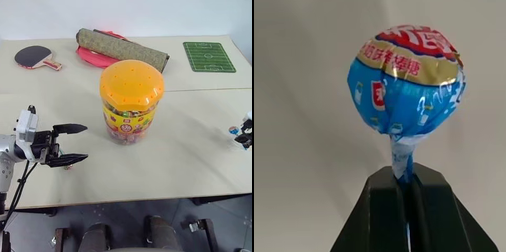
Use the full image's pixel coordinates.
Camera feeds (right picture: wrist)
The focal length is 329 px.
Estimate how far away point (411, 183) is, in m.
0.083
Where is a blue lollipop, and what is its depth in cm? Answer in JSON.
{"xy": [407, 83], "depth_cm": 7.2}
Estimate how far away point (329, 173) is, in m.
0.108
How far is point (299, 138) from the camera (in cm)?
10.6
